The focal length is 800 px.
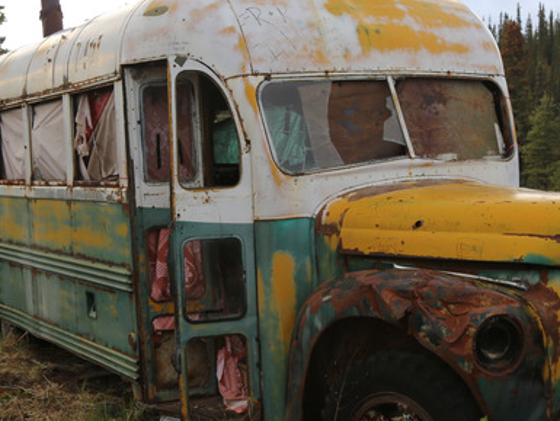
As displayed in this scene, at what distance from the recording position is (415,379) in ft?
11.3

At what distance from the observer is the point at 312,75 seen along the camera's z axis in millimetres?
4401

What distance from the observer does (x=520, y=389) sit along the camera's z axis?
3.17m

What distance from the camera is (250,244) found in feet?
14.3

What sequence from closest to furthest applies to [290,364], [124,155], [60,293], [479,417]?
[479,417] → [290,364] → [124,155] → [60,293]

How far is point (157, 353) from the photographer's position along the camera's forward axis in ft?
16.0

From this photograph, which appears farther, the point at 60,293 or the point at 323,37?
the point at 60,293

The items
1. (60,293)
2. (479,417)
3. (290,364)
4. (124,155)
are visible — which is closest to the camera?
(479,417)

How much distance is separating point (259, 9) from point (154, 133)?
99 cm

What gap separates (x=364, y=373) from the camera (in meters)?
3.71

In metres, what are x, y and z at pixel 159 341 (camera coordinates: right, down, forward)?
(-0.73, 0.79, 4.86)

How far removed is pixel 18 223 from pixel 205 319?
3129 mm

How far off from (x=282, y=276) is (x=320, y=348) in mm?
436

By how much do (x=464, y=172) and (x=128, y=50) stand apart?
2.13 m

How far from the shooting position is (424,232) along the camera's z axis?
3695 millimetres

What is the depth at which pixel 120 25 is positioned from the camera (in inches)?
201

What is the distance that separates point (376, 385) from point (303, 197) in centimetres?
109

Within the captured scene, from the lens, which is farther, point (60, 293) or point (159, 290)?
point (60, 293)

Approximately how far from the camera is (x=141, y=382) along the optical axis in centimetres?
498

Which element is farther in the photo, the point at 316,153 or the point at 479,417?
the point at 316,153

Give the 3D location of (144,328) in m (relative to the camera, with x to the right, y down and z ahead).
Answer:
(-0.79, 0.69, 4.72)

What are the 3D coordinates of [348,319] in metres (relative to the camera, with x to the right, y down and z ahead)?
(0.33, 0.52, 3.86)

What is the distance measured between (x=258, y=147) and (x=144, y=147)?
0.86m
